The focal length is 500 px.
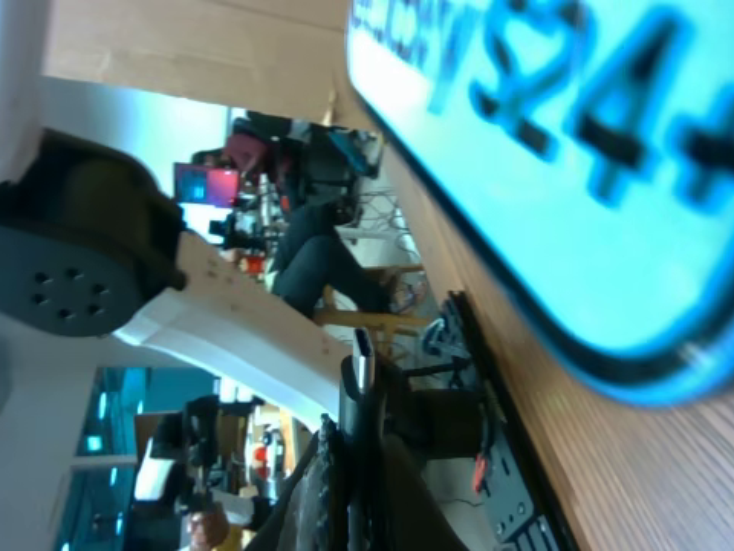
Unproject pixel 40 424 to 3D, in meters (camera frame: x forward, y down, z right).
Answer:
(4.112, 1.234, -2.702)

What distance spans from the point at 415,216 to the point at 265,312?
436 millimetres

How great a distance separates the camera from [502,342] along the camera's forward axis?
48.4 centimetres

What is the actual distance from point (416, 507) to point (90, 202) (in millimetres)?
226

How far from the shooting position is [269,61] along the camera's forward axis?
75.6 cm

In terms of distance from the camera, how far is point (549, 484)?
1.327 feet

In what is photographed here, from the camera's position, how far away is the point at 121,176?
0.843 feet

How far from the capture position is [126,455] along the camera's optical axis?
420.5 centimetres

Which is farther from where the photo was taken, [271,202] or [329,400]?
[271,202]

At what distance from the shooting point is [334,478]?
0.072 meters

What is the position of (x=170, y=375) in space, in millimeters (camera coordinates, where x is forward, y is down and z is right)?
(4643, 933, -1831)

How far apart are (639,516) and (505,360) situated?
18.1cm

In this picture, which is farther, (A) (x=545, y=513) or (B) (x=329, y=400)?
(A) (x=545, y=513)

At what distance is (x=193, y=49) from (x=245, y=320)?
1.984 ft

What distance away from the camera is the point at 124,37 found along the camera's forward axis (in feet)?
2.397

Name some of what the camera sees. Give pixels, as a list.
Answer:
- phone (577, 184)

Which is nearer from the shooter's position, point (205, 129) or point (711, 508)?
point (711, 508)

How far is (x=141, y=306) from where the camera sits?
0.831 feet
